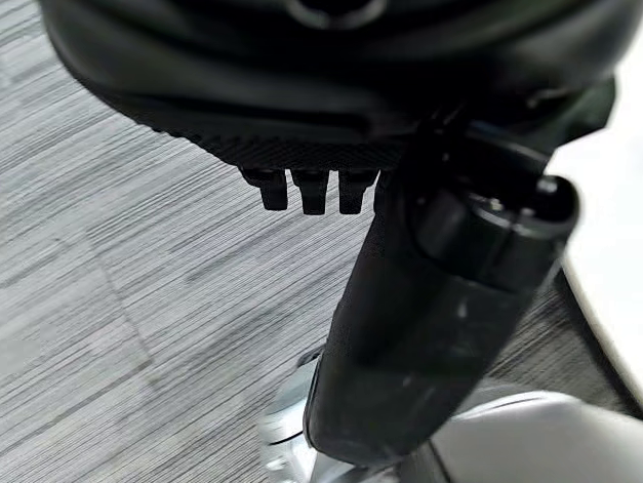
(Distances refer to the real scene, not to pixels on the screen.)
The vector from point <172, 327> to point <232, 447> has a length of 242 millimetres.
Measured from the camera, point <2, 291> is 625 millimetres away.
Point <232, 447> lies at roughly 537 millimetres from the camera.
